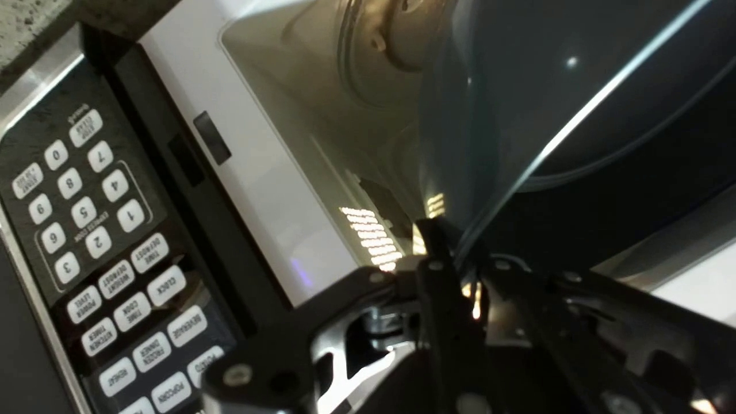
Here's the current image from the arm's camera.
What's the depth of the spot at (84, 232) in this frame? ~18 cm.
What's the depth of the spot at (4, 84) in this frame? ~22 cm.
What's the depth of the spot at (353, 257) in this frame? ~18 cm.
What's the depth of the spot at (554, 296) in this frame? ~11 cm.
What's the depth of the spot at (268, 306) in this frame? ~17 cm.
What's the depth of the spot at (308, 69) in this frame? ~26 cm.
What's the camera depth reading for the spot at (448, 246)? ~15 cm.
